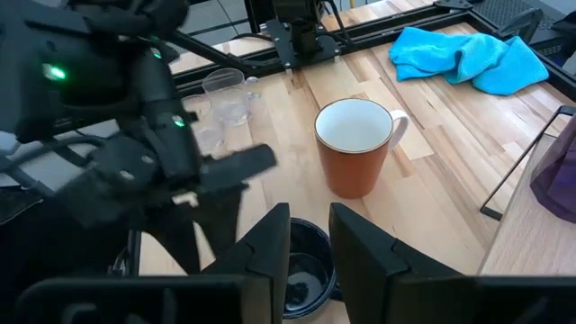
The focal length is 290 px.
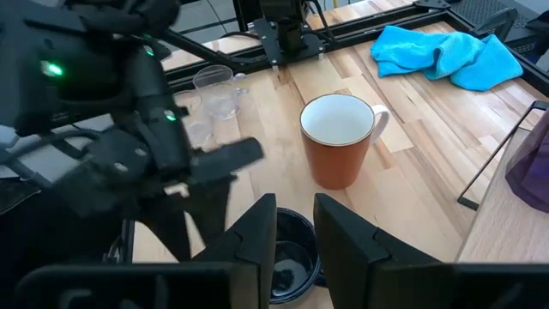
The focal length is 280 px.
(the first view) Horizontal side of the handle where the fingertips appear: left
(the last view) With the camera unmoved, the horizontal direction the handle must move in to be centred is left.
